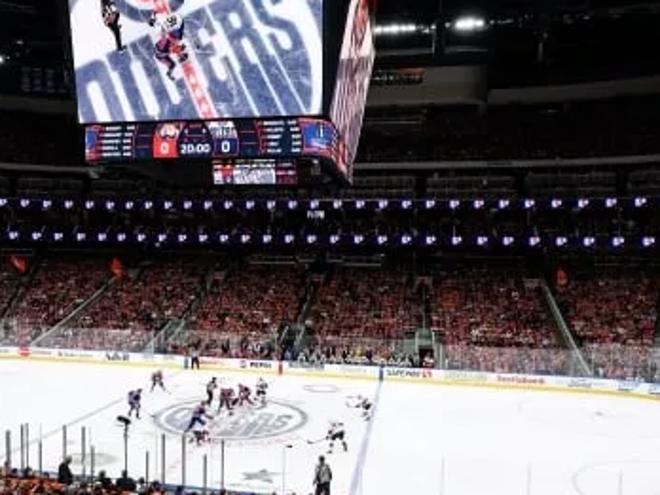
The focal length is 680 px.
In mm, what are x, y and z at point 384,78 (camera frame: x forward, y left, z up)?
(45008, -3279, 10618)

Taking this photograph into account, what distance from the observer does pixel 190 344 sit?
121 ft

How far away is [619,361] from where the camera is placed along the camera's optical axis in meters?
31.5

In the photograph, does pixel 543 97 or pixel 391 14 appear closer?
pixel 391 14

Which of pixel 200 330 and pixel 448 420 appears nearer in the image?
pixel 448 420

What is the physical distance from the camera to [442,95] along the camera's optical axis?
4560 cm

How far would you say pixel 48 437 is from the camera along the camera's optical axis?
804 inches

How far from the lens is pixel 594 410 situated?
27.5 m

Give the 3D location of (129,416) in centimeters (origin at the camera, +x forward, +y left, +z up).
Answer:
(2333, 717, -603)

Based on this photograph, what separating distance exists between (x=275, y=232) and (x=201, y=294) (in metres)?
8.22

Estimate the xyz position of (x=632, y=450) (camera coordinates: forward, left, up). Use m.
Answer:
(21.60, -9.36, -6.38)

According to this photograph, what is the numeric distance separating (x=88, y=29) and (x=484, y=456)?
16.7 metres

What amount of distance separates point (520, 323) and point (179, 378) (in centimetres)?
1931

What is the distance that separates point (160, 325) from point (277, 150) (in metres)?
25.6

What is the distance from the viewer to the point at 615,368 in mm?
31497

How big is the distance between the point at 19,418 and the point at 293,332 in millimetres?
18425

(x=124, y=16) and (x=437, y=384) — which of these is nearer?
(x=124, y=16)

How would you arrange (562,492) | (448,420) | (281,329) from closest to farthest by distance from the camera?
1. (562,492)
2. (448,420)
3. (281,329)

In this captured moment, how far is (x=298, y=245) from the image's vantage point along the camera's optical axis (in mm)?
49353

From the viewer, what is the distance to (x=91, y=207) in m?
50.4

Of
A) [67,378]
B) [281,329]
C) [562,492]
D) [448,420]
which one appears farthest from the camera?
[281,329]

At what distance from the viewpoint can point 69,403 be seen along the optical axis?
25342 mm

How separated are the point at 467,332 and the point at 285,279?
1346 centimetres
